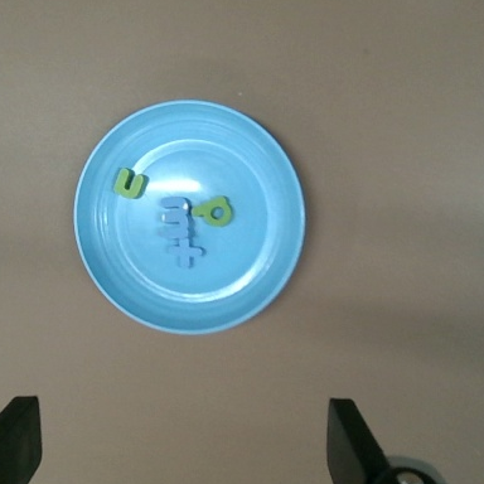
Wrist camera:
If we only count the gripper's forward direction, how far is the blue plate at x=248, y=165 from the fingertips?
roughly 26.8 centimetres
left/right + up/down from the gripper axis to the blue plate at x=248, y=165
right by 4.0 centimetres; up by 10.4 centimetres
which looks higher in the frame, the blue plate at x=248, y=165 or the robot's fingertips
the blue plate at x=248, y=165
